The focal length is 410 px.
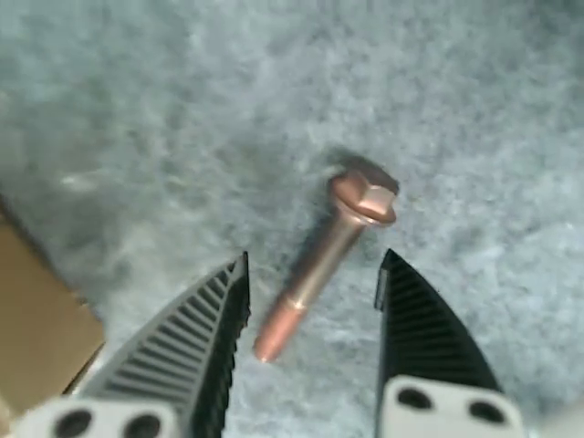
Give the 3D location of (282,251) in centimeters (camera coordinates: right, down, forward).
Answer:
(-0.1, 1.1, 13.0)

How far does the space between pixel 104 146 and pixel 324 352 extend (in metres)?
0.099

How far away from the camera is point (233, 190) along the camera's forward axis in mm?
122

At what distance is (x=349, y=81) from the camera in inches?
4.24

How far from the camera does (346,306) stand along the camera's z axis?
0.138 meters

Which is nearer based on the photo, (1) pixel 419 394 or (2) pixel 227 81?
(1) pixel 419 394

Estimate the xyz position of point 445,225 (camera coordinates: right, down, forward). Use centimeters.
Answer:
(4.8, 0.3, 12.5)

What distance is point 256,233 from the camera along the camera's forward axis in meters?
0.128

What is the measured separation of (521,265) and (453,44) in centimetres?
7.2

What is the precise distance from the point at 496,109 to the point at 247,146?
67mm

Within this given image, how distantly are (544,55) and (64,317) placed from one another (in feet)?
0.528

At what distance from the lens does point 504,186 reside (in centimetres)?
11.9

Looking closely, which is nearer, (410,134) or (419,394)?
(419,394)

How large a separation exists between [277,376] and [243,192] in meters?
0.073

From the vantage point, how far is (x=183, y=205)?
12.4 cm

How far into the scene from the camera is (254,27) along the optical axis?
103 mm

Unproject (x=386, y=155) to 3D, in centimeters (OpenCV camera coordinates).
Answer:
(2.8, -1.7, 11.5)

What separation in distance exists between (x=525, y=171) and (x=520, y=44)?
0.034 metres

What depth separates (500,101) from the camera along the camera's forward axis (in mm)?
108

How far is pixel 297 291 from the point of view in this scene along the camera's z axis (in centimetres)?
13.0
